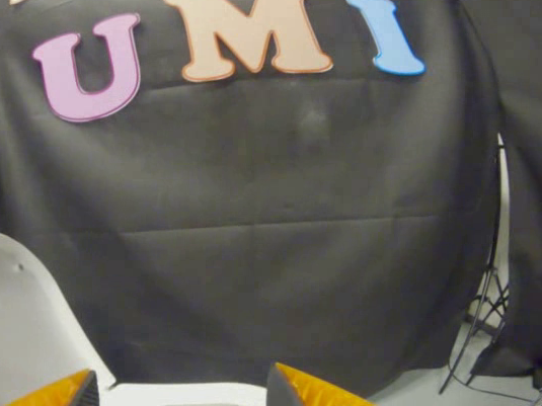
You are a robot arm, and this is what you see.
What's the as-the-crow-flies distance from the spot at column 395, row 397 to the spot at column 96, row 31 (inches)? 61.8
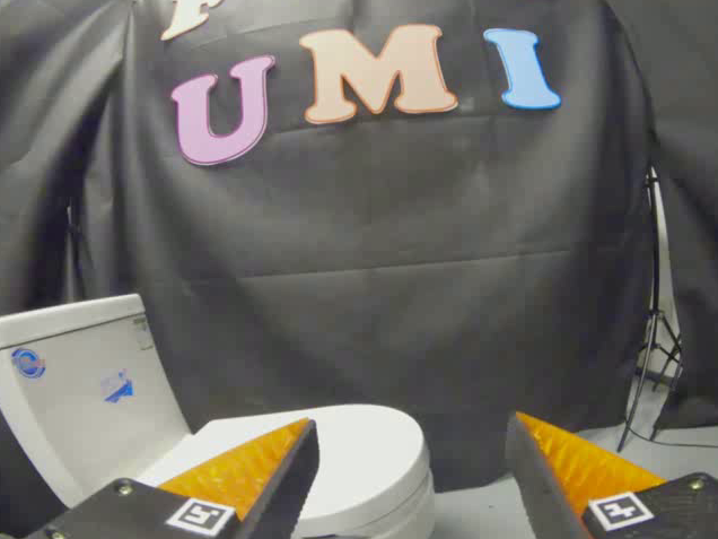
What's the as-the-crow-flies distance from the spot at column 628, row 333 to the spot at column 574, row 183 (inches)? 19.7
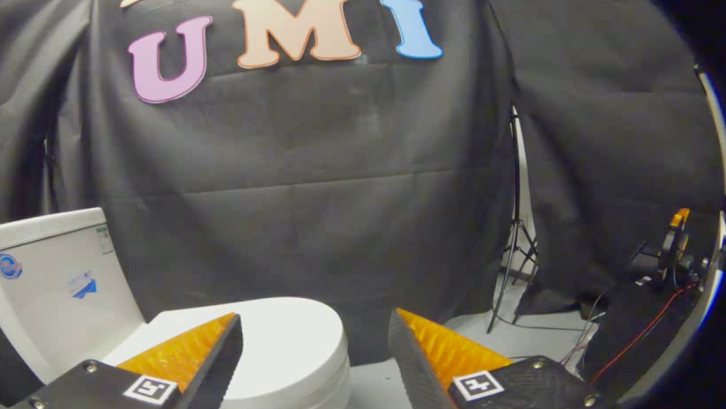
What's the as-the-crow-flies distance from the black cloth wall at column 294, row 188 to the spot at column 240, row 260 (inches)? 11.7
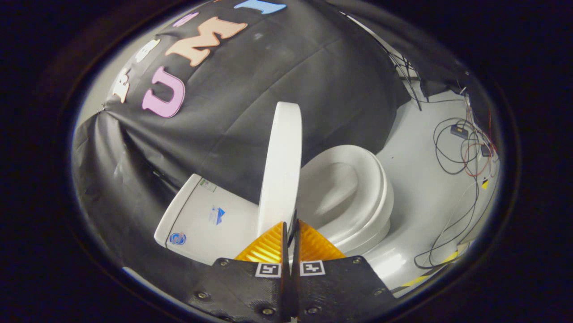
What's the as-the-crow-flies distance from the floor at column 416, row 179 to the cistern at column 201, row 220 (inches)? 32.1
